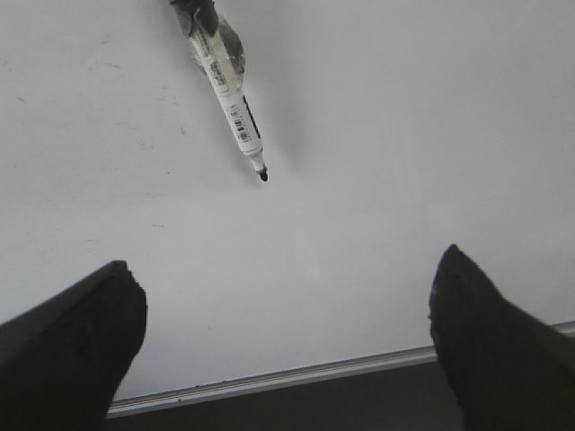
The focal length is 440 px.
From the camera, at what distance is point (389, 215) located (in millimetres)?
327

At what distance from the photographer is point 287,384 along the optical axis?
38.3 cm

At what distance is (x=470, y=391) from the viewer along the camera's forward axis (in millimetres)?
87

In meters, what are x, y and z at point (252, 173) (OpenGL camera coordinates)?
(-0.024, 0.015, -0.299)

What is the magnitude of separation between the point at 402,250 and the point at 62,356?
295 mm

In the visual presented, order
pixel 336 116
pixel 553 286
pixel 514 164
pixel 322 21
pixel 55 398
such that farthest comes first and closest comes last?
pixel 553 286 → pixel 514 164 → pixel 336 116 → pixel 322 21 → pixel 55 398

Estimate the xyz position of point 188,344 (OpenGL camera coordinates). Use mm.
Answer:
(-81, -120, -357)

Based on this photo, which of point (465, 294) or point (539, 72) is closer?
point (465, 294)

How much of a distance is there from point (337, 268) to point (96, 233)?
0.578 ft

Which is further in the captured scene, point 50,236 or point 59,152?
point 50,236

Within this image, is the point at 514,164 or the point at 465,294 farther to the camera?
the point at 514,164

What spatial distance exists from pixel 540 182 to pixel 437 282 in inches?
10.83

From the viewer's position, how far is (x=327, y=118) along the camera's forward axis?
289mm

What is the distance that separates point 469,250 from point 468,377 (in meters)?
0.28

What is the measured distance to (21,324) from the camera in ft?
0.24

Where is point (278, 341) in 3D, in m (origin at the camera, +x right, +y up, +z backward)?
(-0.008, -0.122, -0.368)

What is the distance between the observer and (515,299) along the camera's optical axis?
377 mm

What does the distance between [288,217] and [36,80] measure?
0.583 feet

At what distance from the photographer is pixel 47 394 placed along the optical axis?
71 millimetres

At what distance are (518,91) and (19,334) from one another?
0.31m

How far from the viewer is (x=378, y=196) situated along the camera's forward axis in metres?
0.32

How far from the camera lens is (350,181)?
31.0 cm

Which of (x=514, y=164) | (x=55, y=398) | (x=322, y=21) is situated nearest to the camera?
(x=55, y=398)
